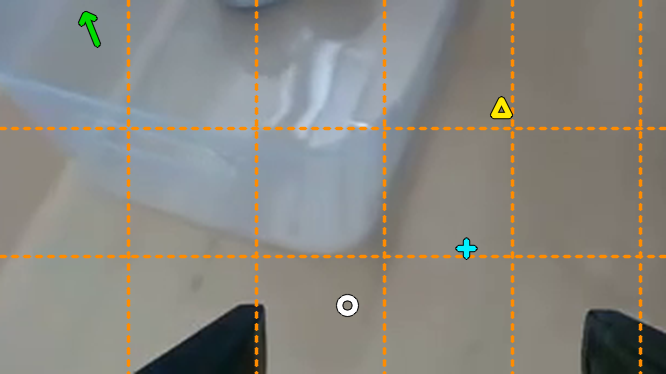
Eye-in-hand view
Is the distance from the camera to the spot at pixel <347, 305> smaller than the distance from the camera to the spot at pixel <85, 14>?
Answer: yes
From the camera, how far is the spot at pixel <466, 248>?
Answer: approx. 26.0 cm
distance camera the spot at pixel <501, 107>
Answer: approx. 29.1 cm
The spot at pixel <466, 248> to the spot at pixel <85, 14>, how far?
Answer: approx. 21.0 cm
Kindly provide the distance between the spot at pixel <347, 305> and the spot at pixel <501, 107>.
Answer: approx. 10.7 cm
